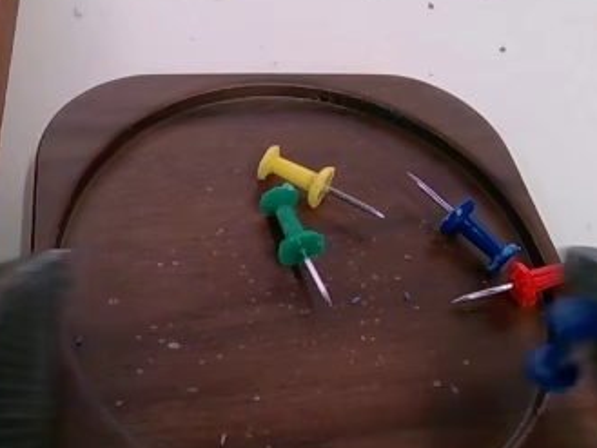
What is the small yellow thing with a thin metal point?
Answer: a pushpin
I want to know how far pixel column 48, row 407 is from the camera. (in inches)
Answer: 3.4 inches.
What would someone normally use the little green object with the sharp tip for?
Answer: It is used to fix paper or notes to a board or wall.
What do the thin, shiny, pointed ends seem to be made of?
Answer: metal
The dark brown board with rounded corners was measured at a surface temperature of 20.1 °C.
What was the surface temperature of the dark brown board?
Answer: 20.1 °C
